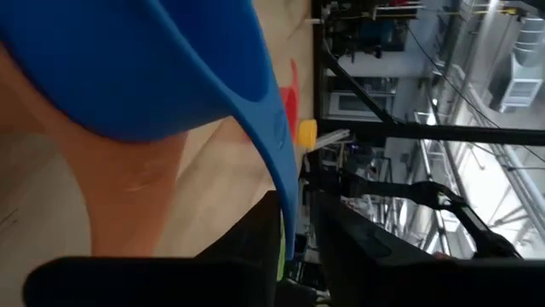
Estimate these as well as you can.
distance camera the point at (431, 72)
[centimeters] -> Somewhere near 380.2 cm.
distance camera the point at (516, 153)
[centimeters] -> Somewhere near 274.9 cm.
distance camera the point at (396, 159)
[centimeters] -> Somewhere near 394.3 cm.
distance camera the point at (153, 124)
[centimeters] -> Somewhere near 9.4 cm.
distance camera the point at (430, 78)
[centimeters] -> Somewhere near 383.2 cm.
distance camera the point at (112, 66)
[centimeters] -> Somewhere near 7.6 cm.
